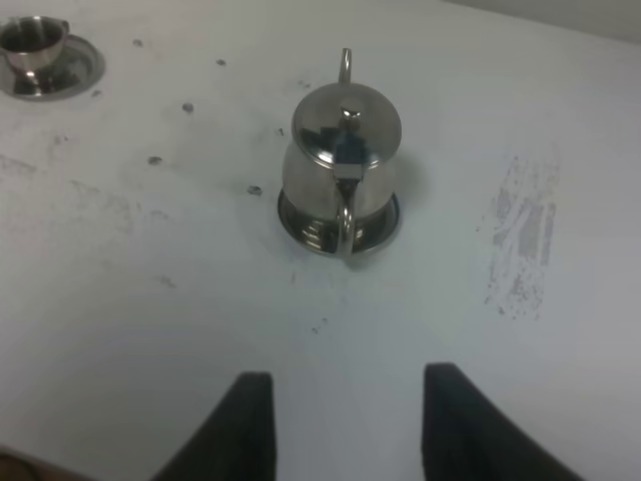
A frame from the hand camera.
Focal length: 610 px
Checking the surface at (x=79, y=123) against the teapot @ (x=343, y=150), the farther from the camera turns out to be the surface at (x=79, y=123).
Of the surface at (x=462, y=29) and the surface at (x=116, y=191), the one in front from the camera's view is the surface at (x=116, y=191).
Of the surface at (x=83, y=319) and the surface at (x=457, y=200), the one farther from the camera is the surface at (x=457, y=200).
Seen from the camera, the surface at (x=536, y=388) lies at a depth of 39cm.
